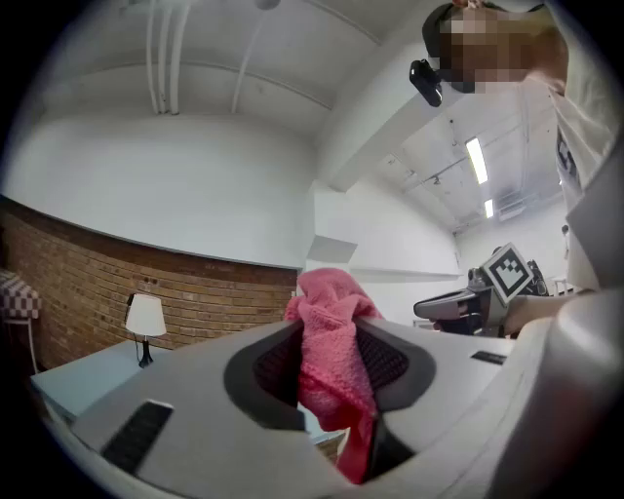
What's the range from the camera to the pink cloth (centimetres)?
8

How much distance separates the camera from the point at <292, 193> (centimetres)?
125

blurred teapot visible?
Nope

